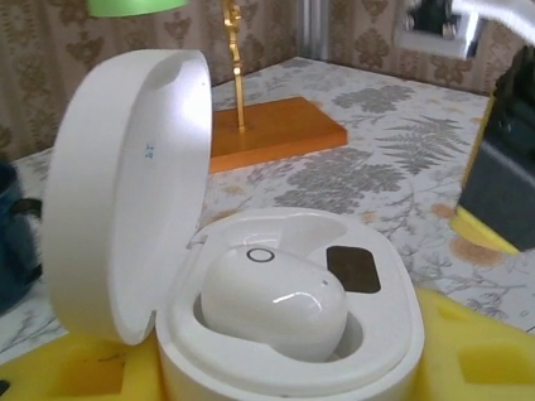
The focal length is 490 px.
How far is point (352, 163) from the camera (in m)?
0.517
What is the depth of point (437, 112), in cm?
63.6
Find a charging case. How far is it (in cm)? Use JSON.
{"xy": [126, 260], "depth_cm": 6.9}
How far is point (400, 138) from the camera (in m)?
0.570
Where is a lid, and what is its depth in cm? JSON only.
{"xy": [158, 165], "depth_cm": 9.0}
